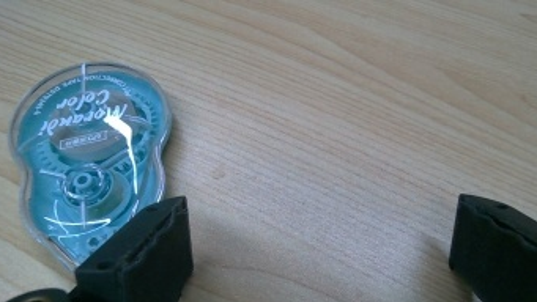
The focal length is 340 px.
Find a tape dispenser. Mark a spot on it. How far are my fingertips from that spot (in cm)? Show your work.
Where the fingertips would meet: at (317, 214), depth ≈ 11.2 cm
Tape dispenser: at (92, 161), depth ≈ 10.5 cm
Ahead = object depth − fingertip depth = 10.5 − 11.2 = -0.7 cm
Right of the fingertips ≈ -7.0 cm
Down from the fingertips ≈ -1.7 cm
Distance = √(ahead² + right² + down²) = √((-0.7)² + (-7.0)² + (-1.7)²) = 7.2 cm
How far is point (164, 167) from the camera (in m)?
0.119
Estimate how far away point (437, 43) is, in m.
0.152
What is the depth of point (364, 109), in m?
0.133
